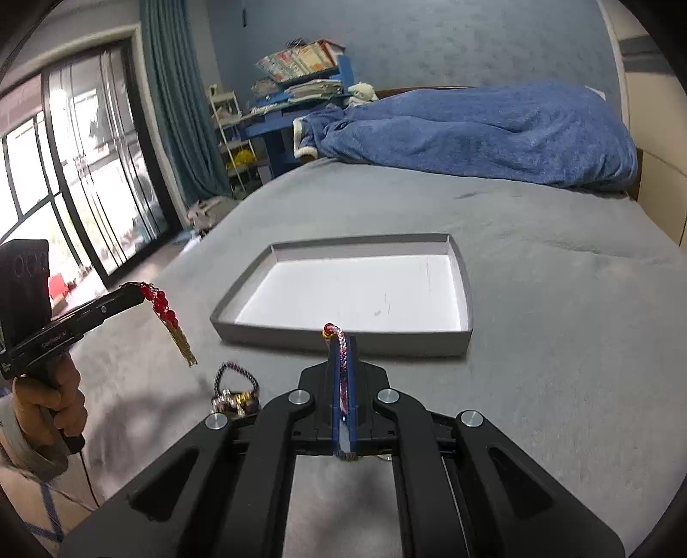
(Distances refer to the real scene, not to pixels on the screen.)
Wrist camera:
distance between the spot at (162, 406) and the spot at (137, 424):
4.7 cm.
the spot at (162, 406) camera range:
23.3 cm.
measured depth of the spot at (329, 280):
38.0 cm.
